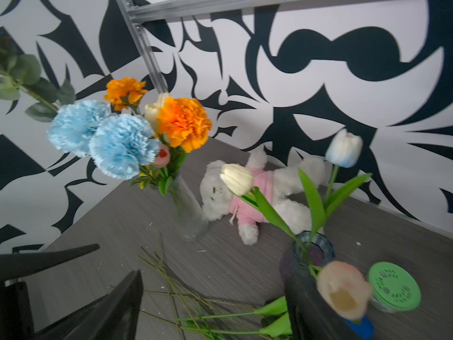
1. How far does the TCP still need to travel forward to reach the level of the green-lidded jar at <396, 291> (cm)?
13.8 centimeters
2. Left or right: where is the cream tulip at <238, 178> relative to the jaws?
right
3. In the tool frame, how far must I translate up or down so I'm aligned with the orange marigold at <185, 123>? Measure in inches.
up by 1.2 inches
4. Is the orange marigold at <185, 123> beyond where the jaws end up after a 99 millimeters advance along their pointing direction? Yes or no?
yes
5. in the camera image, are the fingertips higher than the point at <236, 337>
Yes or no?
yes
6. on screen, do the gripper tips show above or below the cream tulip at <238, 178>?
below
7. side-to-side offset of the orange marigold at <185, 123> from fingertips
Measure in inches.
left by 1.9 inches
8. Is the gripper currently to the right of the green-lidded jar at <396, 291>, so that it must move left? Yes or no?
no
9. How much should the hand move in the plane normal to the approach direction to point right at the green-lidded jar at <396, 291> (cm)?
right by 28.9 centimeters; down by 21.7 centimeters
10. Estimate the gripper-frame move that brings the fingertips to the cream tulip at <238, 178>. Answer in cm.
right by 1.8 centimeters; down by 2.5 centimeters; forward by 14.4 centimeters
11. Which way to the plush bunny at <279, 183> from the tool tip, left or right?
right
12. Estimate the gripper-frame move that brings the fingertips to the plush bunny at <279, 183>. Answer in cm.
right by 13.4 centimeters; down by 13.7 centimeters; forward by 32.9 centimeters
